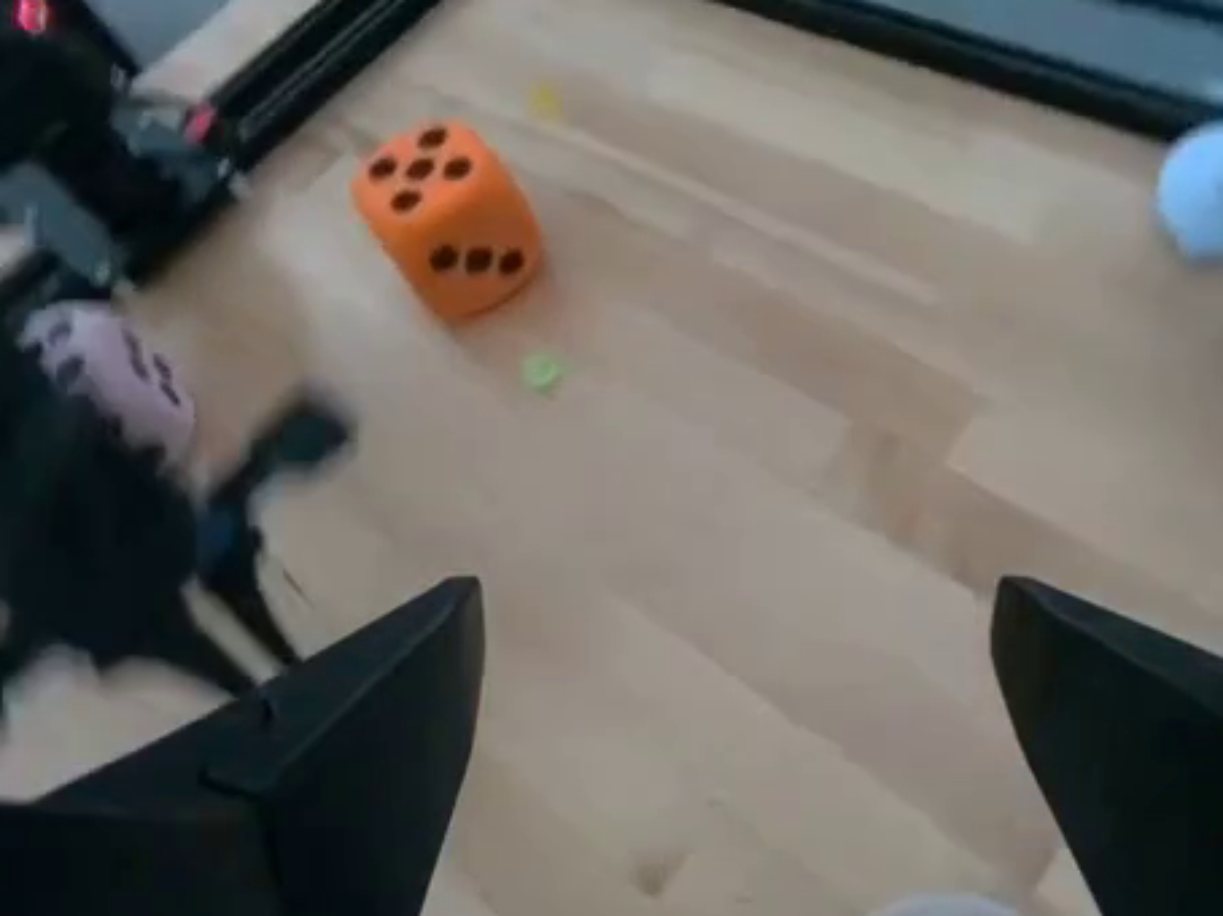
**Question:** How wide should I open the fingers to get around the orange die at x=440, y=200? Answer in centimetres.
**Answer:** 10.6 cm

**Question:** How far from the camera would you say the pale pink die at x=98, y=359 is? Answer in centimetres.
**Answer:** 46.4 cm

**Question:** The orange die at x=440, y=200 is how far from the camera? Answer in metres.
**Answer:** 0.464 m

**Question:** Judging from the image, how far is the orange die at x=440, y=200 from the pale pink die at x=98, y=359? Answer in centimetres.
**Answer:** 20.1 cm

